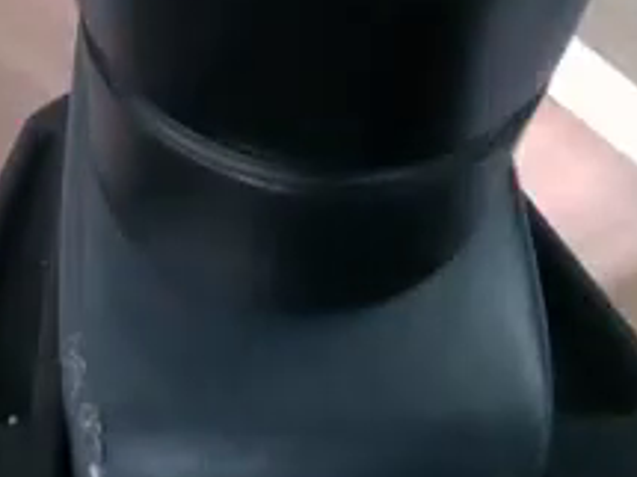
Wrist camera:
[request] What depth does the camera see the spot at (90,300) at? Tell me briefly.
[reply] 2.9 inches from the camera.
[request] How far is the spot at (37,466) from me, looking through this camera? Tell me briefly.
[reply] 3.1 inches or so.
[request] Tell me the distance from the viewpoint to the spot at (463,386). Tell me briefly.
[reply] Estimated at 3.0 inches.
[request] how far the spot at (114,176) from the spot at (525,395)
Tell me briefly.
[reply] About 1.4 inches.
[request] In this picture, how far from the camera is the spot at (525,395)? Tell me briefly.
[reply] Roughly 3.1 inches from the viewpoint.
[request] Need depth of the spot at (143,140) from the camera. Answer in a sentence.
[reply] I'd say 2.5 inches.
[request] For this image, determine the depth of the spot at (114,176). Tell me briefly.
[reply] Maybe 2.8 inches.
